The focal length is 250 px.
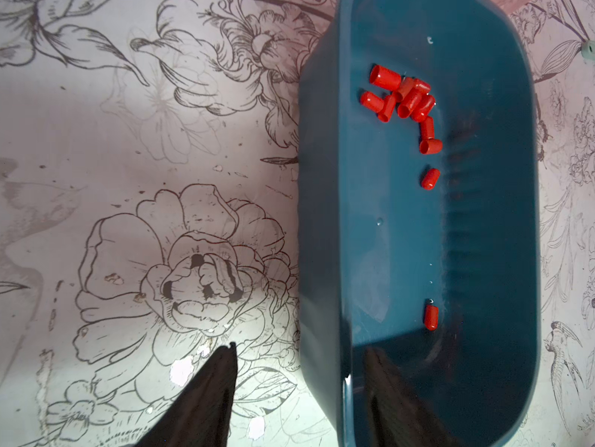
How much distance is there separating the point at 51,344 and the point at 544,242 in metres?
0.462

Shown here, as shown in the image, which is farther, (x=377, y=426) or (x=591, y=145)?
(x=591, y=145)

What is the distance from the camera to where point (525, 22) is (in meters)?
0.295

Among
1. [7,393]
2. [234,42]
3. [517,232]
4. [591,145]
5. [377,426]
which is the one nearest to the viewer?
[377,426]

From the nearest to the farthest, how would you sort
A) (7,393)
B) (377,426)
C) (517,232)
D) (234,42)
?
1. (377,426)
2. (7,393)
3. (234,42)
4. (517,232)

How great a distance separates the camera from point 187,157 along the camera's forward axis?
133 millimetres

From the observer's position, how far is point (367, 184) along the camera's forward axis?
0.599 feet

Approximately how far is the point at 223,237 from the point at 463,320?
194 millimetres

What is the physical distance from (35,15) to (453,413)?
0.991ft

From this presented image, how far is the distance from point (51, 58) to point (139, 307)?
11.1cm

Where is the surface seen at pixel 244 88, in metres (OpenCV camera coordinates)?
(-0.031, -0.074, 0.146)

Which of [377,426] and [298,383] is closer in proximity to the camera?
[377,426]

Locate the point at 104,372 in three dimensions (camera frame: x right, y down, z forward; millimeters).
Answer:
(-89, 64, 118)

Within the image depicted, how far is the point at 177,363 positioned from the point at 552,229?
1.437 ft

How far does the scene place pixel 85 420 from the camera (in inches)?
4.52

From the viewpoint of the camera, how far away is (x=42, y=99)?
108mm

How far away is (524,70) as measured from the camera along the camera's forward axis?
0.165 meters

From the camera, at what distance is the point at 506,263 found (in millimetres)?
177

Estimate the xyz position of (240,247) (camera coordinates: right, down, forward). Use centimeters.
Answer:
(-3.3, 1.2, 14.5)

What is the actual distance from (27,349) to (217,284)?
0.078 metres

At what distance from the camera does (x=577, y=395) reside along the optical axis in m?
0.348

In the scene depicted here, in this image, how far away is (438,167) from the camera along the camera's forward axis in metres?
0.218

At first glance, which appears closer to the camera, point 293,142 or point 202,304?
point 202,304
